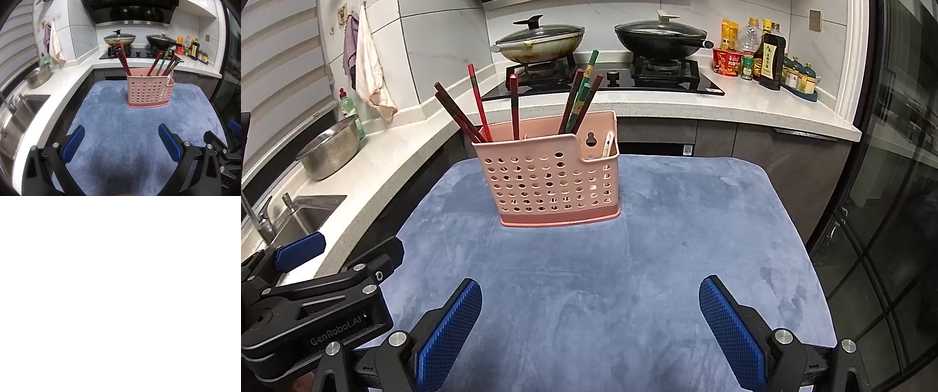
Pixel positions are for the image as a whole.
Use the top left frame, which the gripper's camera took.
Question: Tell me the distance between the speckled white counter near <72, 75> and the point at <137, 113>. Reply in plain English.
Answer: It comes to 18.4 inches.

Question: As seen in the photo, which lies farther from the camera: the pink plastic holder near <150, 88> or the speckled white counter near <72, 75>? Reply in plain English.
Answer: The speckled white counter is further.

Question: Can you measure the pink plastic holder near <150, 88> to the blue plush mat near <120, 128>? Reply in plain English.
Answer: I'd say 6.8 inches.

